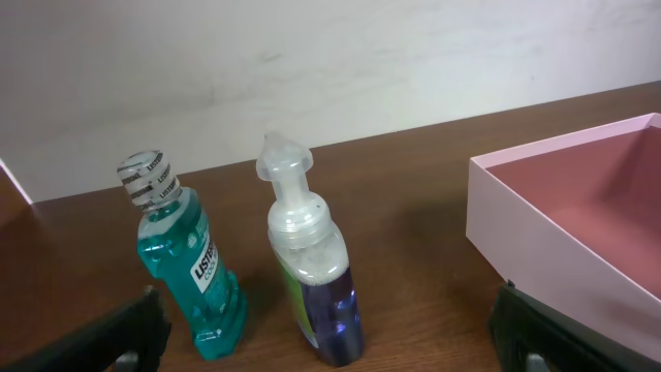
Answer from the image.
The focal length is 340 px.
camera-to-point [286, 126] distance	0.612m.
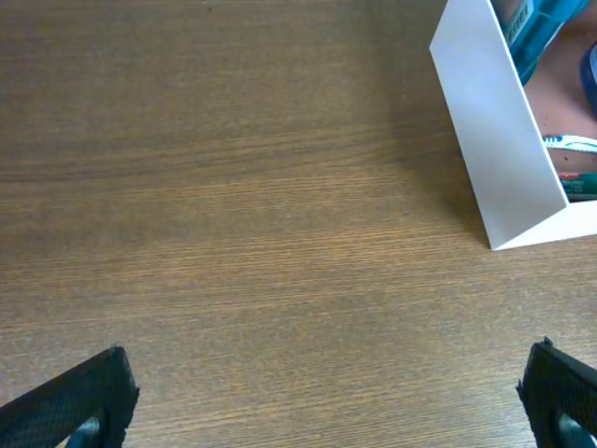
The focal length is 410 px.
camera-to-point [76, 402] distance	0.078m.
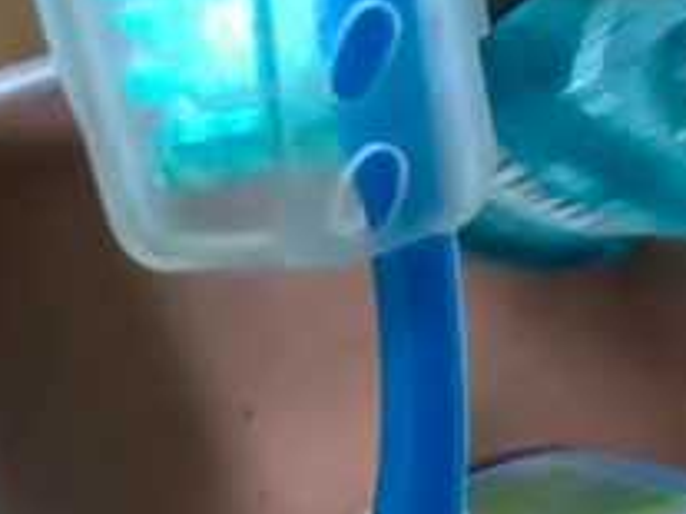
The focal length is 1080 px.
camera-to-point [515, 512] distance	0.258m.
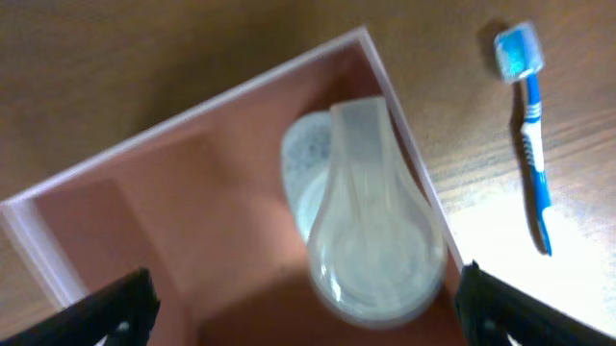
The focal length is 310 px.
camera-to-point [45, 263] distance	0.157m.
